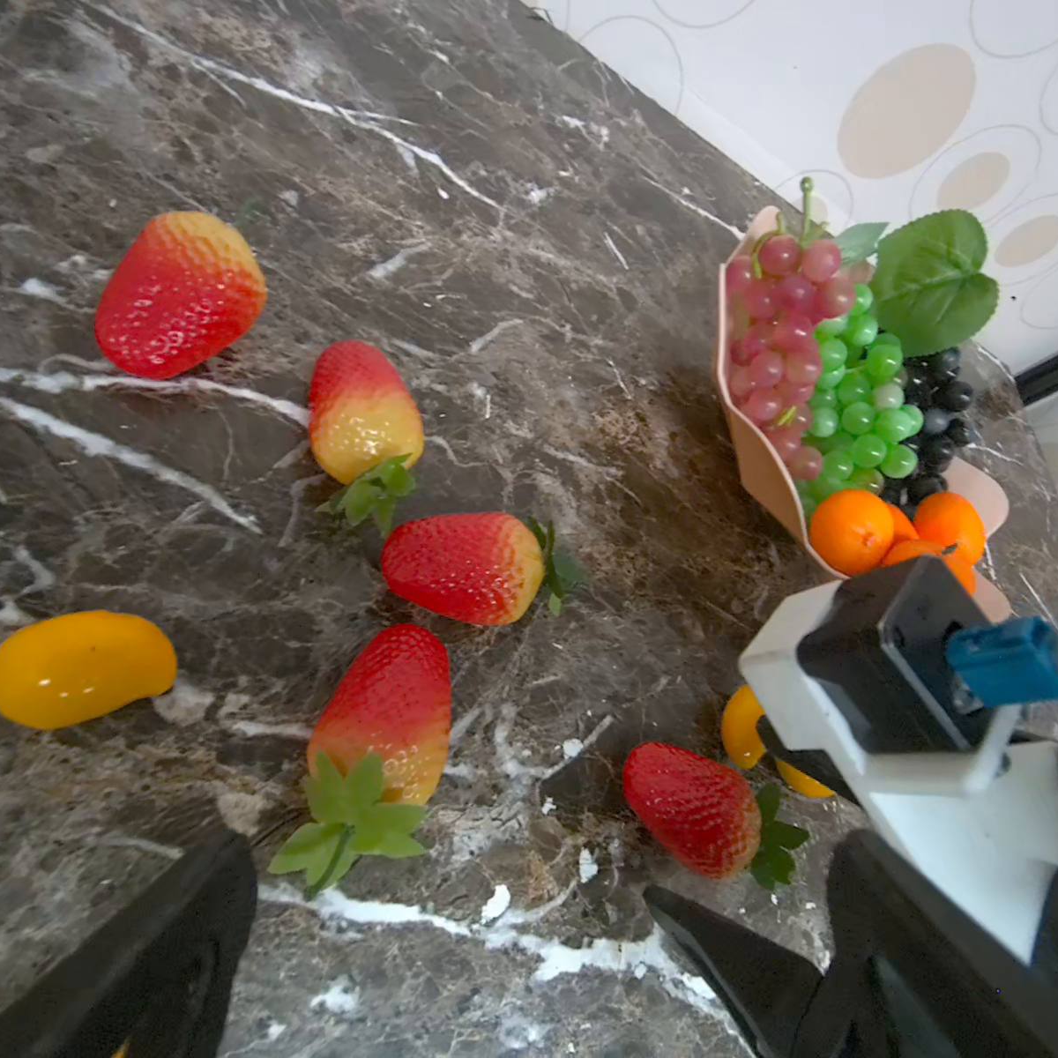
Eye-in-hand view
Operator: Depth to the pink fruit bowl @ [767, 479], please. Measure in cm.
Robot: 28.5 centimeters
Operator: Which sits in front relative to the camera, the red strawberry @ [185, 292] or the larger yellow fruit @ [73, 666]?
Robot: The larger yellow fruit
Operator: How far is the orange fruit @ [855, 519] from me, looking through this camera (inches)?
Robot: 12.4 inches
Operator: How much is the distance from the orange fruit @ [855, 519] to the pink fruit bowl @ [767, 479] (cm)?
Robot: 6.8 centimeters
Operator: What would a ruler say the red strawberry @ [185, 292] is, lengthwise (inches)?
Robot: 2.3 inches
